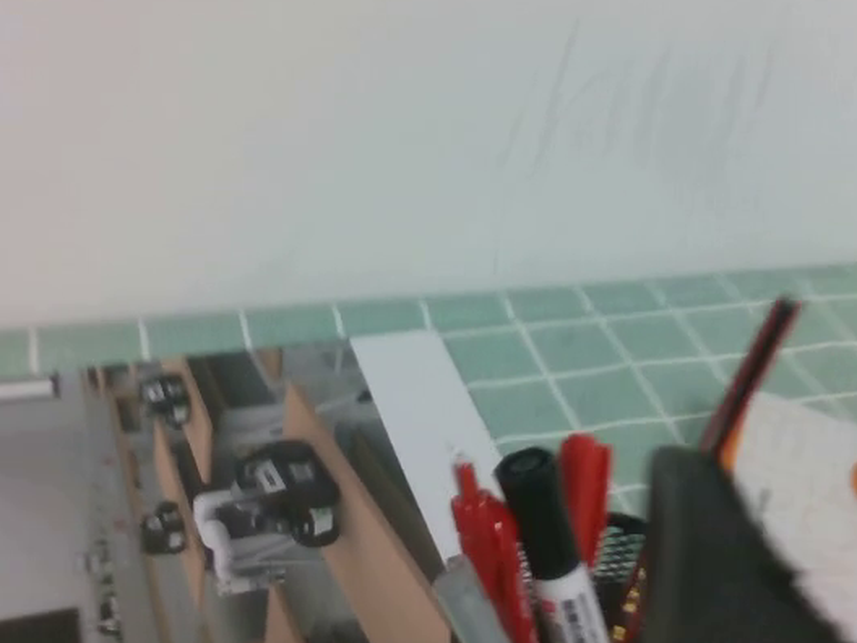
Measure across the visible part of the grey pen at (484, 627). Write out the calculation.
Real size: about 1.1 cm
Endpoints: (458, 641), (499, 620)
Size in the image = sqrt((499 - 458)^2 + (641 - 620)^2) = 46 px
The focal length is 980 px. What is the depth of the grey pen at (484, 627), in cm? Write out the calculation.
Distance = focal length * real size / size in the image = 980 * 1.1 / 46 = 23.4 cm
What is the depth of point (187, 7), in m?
0.40
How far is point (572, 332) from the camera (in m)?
0.54
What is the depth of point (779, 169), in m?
0.56
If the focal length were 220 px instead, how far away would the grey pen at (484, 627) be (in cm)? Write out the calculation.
Distance = focal length * real size / size in the image = 220 * 1.1 / 46 = 5.3 cm
